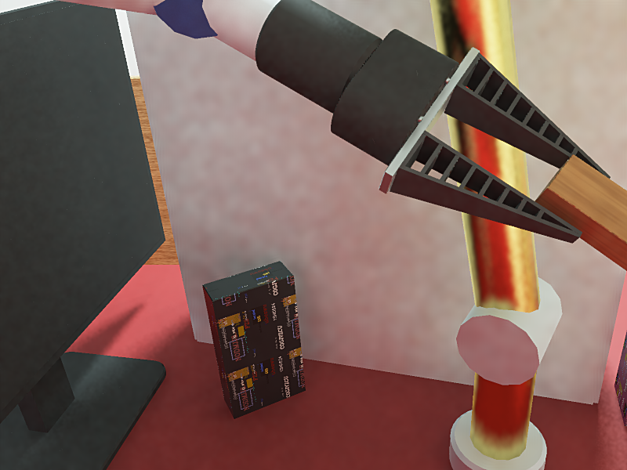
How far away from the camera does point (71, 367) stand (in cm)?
77.4

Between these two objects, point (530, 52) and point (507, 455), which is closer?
point (530, 52)

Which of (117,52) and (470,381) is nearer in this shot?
(470,381)

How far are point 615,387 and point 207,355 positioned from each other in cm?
50.4

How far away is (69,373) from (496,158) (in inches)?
23.82

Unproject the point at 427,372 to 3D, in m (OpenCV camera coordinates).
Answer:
(0.139, 0.168, 0.720)

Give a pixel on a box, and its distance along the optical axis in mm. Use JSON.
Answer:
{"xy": [256, 337], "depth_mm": 652}

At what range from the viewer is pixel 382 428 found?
0.660 m

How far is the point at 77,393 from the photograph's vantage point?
2.396ft

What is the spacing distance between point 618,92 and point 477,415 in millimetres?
318

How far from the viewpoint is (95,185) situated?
0.725 m

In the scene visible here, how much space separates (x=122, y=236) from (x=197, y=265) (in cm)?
11.9

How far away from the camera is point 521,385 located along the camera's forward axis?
1.723 feet

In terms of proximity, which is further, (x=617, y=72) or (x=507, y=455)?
(x=507, y=455)

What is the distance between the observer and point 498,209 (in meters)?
0.341

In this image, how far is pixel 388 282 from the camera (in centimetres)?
67.5

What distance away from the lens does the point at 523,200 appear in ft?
1.121

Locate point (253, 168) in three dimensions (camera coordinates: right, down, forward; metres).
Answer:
(-0.067, -0.075, 0.658)
